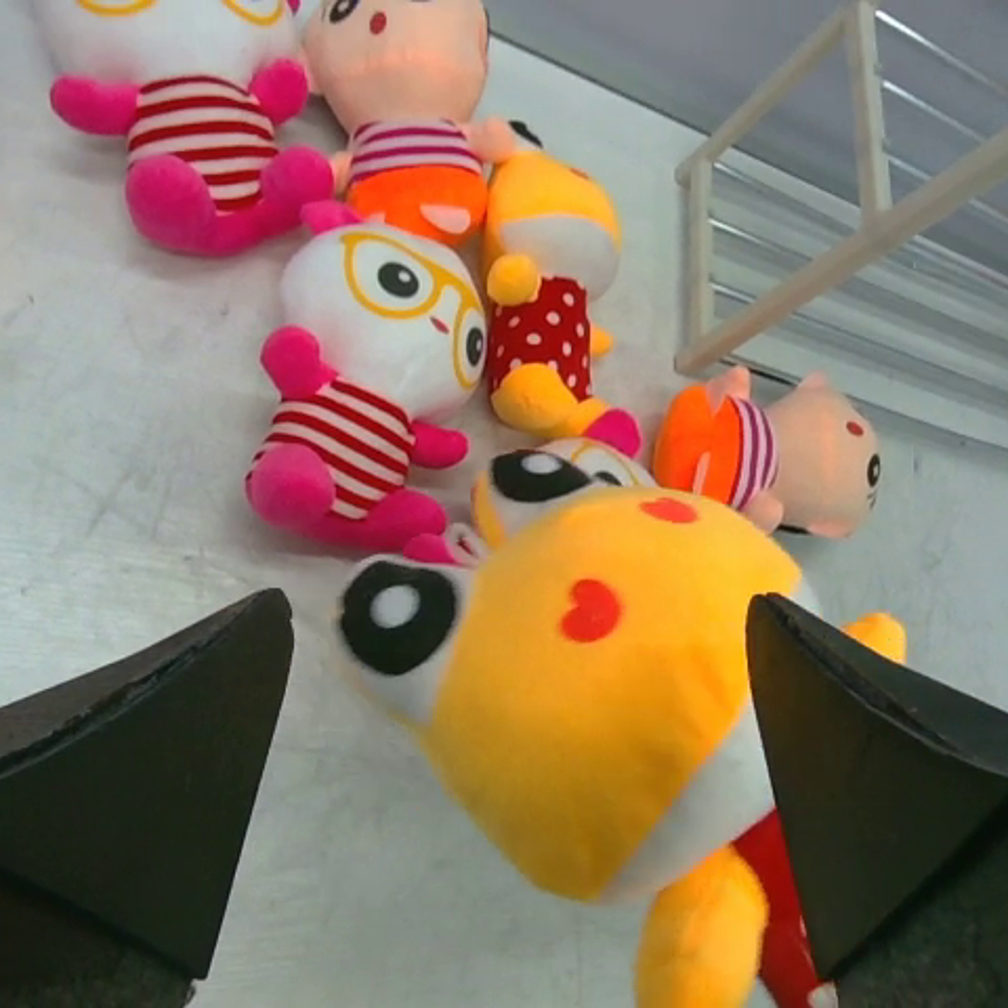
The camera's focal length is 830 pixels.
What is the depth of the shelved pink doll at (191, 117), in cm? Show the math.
True size ≈ 11.6 cm
Endpoints: (97, 134), (308, 96)
Size in pixels = √((308 − 97)² + (134 − 96)²) = 214 px
Depth = focal length × true size / size in pixels = 830 × 11.6 / 214 = 45.0 cm
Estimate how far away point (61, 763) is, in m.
0.079
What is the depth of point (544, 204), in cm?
48.6
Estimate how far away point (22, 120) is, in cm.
44.7
